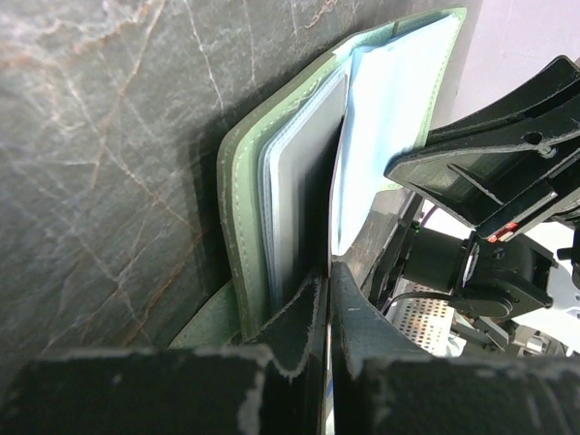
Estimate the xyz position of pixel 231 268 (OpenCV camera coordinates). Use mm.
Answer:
(-14, 12, 102)

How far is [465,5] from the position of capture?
376mm

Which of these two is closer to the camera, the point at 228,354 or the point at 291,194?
the point at 228,354

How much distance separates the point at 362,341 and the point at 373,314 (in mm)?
16

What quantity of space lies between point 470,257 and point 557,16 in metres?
0.38

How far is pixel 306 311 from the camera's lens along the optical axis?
98 millimetres

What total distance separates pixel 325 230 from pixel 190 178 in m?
0.07

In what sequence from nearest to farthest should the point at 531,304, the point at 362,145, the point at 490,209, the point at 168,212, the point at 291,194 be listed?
the point at 168,212
the point at 291,194
the point at 362,145
the point at 490,209
the point at 531,304

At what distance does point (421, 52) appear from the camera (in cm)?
16.2

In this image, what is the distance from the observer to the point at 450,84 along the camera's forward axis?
0.49m

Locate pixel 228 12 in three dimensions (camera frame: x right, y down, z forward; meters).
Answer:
(-0.011, -0.038, 0.078)

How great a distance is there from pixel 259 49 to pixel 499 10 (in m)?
0.60

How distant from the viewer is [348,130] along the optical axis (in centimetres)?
14.5

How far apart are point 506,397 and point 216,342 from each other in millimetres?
93

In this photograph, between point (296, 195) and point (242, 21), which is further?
point (296, 195)

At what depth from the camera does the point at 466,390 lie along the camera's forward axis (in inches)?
1.18

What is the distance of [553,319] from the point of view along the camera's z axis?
382 mm

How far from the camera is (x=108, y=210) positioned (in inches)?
2.68

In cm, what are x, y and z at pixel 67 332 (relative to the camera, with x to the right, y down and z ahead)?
(-3.4, 1.8, 6.9)

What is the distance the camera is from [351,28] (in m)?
0.14

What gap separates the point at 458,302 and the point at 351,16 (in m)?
0.35

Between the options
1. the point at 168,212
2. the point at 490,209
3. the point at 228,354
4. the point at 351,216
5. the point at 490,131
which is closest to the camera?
the point at 228,354

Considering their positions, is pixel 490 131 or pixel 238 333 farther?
pixel 490 131
